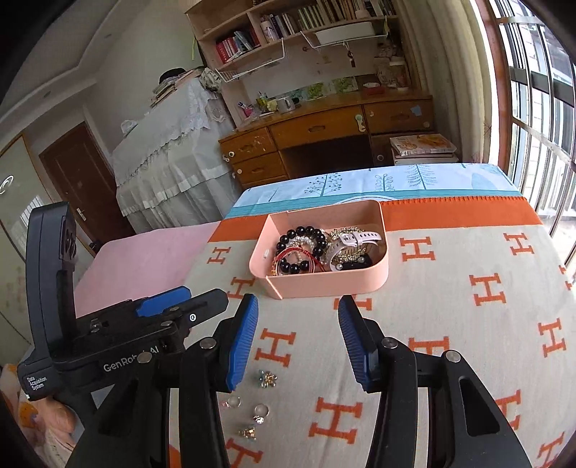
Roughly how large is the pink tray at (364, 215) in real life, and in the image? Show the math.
Real size ~ 17.9 cm
Edges: (249, 262), (387, 243)
Apparent size = sqrt((387 - 249)**2 + (262 - 243)**2) = 139 px
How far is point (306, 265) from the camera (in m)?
0.289
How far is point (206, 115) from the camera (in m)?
1.144
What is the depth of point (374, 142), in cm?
95.1
